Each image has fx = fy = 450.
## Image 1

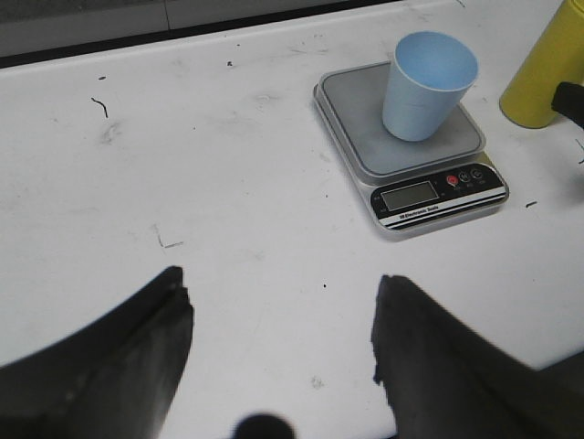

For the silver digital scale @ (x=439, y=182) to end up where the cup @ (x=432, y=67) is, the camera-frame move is 1.0cm to the left, 11.0cm up and 1.2cm back.
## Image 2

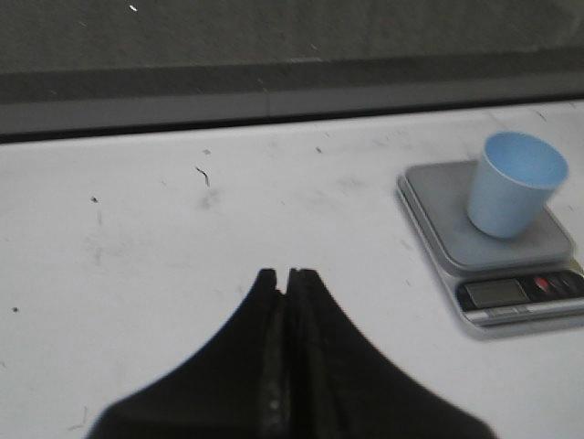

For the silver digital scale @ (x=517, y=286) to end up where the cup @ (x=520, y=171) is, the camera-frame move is 1.2cm to the right, 11.1cm up and 1.8cm forward.
